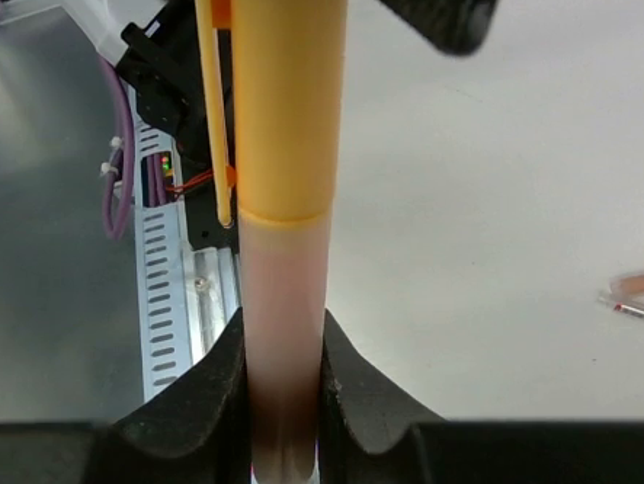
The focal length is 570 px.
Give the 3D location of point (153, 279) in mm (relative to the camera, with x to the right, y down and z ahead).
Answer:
(-135, 30, 448)

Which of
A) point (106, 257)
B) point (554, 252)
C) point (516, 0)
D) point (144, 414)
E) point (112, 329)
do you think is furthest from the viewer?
point (516, 0)

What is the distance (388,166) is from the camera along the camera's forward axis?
459 millimetres

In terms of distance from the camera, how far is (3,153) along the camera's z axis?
21.14 inches

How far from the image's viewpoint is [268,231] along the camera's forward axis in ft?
0.267

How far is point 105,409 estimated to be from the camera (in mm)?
410

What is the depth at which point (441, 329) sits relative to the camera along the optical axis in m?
0.396

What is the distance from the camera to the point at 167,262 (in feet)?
1.486

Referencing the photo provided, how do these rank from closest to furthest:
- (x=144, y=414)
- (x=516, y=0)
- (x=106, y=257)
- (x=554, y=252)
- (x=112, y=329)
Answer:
(x=144, y=414), (x=554, y=252), (x=112, y=329), (x=106, y=257), (x=516, y=0)

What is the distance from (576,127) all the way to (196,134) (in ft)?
0.951

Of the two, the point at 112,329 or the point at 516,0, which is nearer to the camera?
the point at 112,329

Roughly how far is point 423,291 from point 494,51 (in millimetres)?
226

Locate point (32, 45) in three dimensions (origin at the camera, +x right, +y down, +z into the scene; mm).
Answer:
(-315, -214, 599)

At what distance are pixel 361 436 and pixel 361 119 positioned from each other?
17.04 inches

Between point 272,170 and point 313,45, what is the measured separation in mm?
17

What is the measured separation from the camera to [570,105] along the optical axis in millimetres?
456

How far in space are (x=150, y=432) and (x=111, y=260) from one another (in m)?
0.420

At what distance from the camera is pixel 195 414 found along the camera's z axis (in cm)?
8.1

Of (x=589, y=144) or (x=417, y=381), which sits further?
(x=589, y=144)

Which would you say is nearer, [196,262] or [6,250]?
[196,262]

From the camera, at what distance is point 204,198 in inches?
18.29

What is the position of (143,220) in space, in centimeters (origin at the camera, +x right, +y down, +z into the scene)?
(-15.2, -1.9, 47.5)

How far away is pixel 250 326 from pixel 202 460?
0.039m
